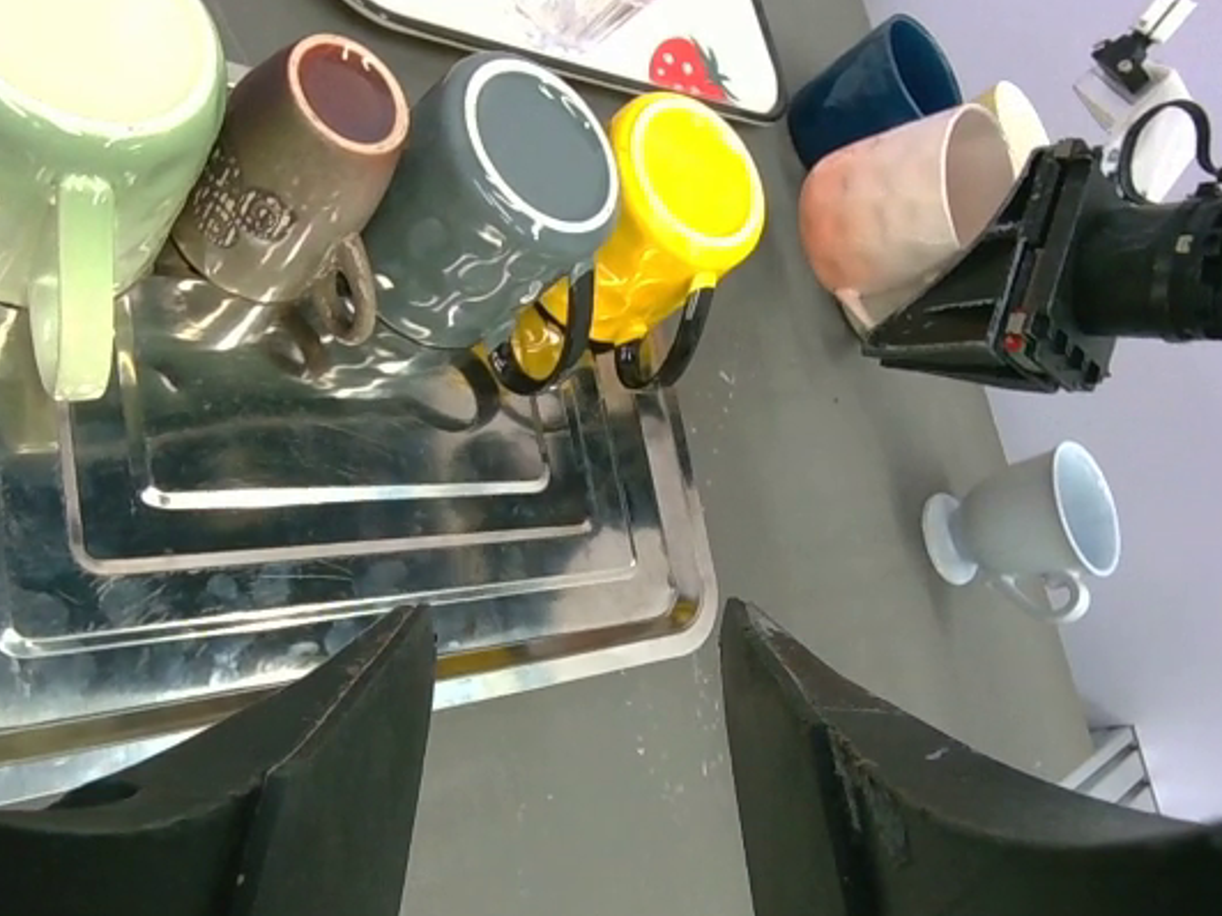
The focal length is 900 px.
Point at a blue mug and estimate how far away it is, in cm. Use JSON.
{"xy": [891, 81], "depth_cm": 56.8}
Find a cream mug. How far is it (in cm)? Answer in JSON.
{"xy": [891, 203], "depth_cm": 47.0}
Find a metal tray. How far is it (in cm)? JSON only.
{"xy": [63, 583], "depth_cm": 27.7}
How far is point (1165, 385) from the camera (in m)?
0.680
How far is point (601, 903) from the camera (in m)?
0.374
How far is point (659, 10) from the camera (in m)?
0.557
